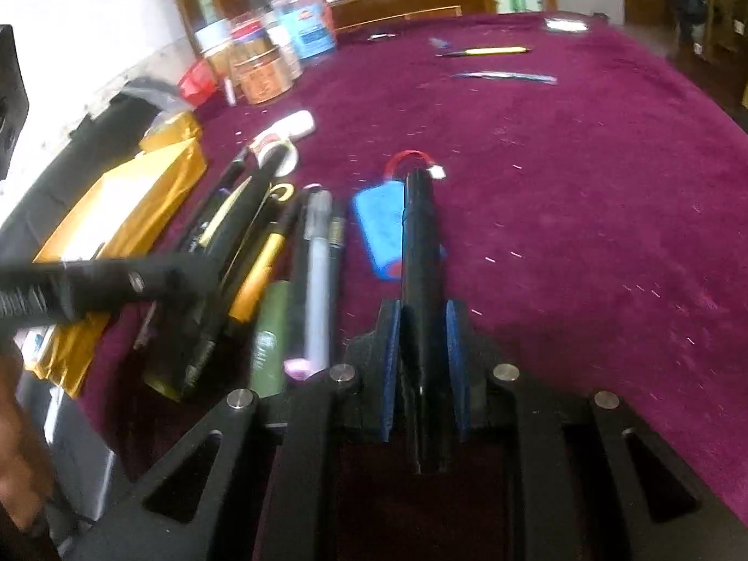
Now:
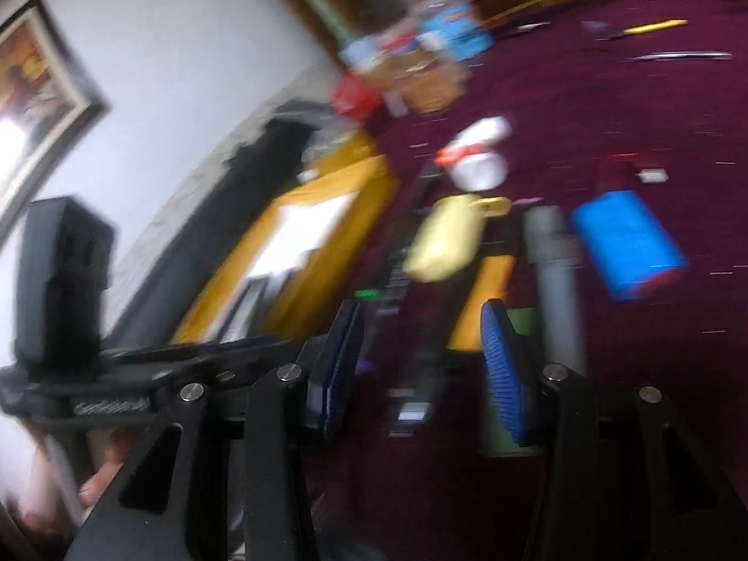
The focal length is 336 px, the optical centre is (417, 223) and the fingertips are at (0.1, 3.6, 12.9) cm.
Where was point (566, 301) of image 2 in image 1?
[322, 276]
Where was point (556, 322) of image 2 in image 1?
[313, 295]
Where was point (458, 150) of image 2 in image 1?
[263, 139]
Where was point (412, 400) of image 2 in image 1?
[182, 362]
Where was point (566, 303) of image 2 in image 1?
[322, 278]
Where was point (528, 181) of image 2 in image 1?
[323, 170]
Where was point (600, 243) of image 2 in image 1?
[367, 226]
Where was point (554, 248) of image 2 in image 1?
[320, 229]
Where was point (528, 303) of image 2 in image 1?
[288, 276]
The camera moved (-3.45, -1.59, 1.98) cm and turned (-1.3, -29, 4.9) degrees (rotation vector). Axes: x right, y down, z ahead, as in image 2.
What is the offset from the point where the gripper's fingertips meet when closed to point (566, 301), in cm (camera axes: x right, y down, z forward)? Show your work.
In image 1: (322, 276)
Lens distortion: too large to triangulate
Depth by eye ≈ 15.6 cm
Right of the camera ≈ 7.6 cm
Down from the camera ≈ 4.0 cm
Offset = (right, down, depth) - fingertips = (7.6, 4.0, 15.6) - (0.1, 3.6, 12.9) = (7.5, 0.4, 2.7) cm
Between the fingers? no
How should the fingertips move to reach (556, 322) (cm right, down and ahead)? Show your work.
In image 1: (313, 295)
Lens distortion: too large to triangulate
Depth by eye ≈ 15.0 cm
Right of the camera ≈ 6.9 cm
Down from the camera ≈ 4.9 cm
Offset = (right, down, depth) - fingertips = (6.9, 4.9, 15.0) - (0.1, 3.6, 12.9) = (6.8, 1.3, 2.1) cm
Between the fingers? no
